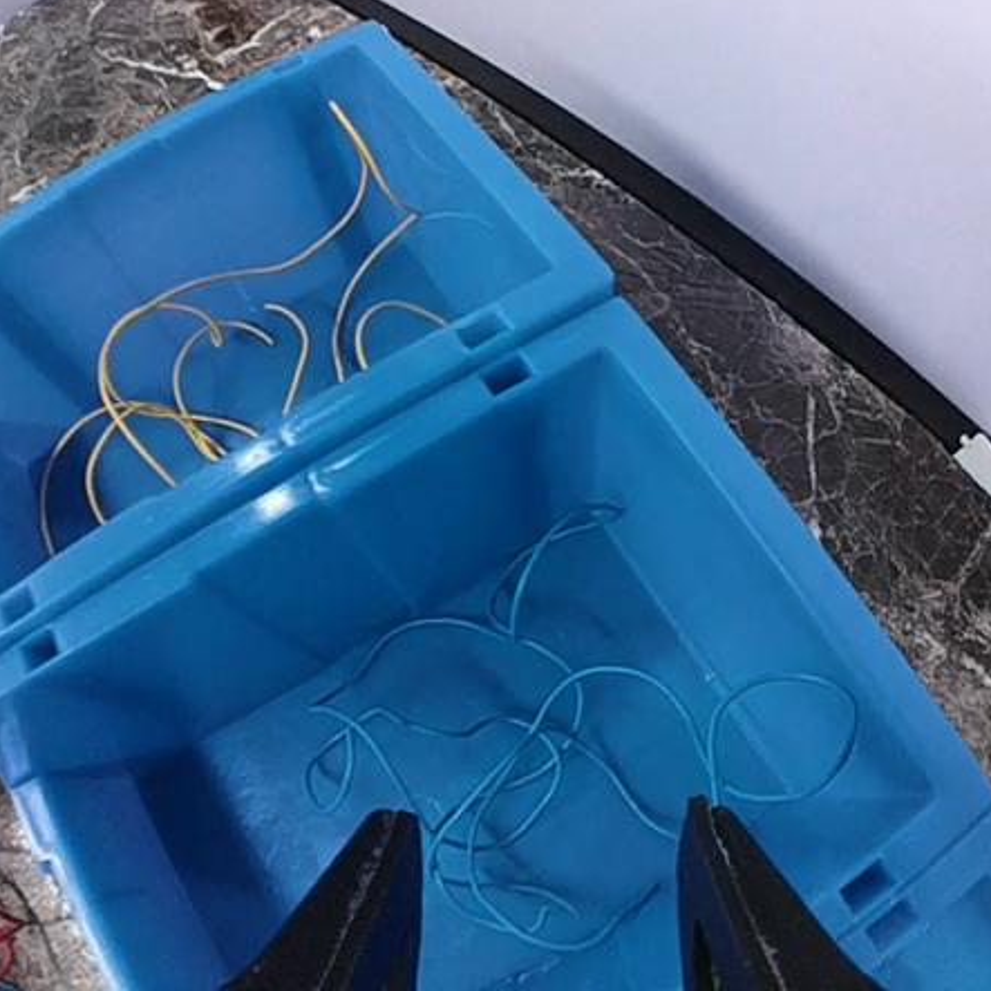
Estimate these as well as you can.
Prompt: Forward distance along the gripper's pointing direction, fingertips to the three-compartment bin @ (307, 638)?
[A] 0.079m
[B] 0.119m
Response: B

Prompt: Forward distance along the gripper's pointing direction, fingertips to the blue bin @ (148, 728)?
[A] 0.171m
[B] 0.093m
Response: B

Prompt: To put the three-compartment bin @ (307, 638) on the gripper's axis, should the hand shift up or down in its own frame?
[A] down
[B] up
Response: A

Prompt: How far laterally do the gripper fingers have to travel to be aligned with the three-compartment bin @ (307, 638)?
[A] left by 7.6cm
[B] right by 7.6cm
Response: A

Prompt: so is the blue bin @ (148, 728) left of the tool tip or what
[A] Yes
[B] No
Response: A

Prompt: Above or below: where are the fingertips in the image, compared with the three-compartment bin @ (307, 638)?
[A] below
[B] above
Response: A

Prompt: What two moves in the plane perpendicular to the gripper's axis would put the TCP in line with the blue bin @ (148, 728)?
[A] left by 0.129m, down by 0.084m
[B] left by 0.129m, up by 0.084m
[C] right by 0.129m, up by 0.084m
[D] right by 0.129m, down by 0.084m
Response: A

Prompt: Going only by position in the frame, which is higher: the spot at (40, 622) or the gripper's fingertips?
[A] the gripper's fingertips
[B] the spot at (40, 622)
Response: B

